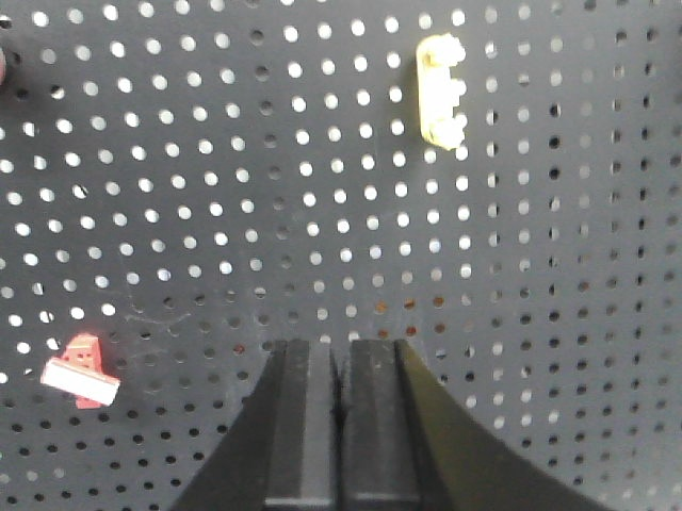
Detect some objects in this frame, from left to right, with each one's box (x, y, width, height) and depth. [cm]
1. black perforated board: [0, 0, 682, 510]; 26.4 cm
2. red and white block: [40, 334, 80, 75]; 27.2 cm

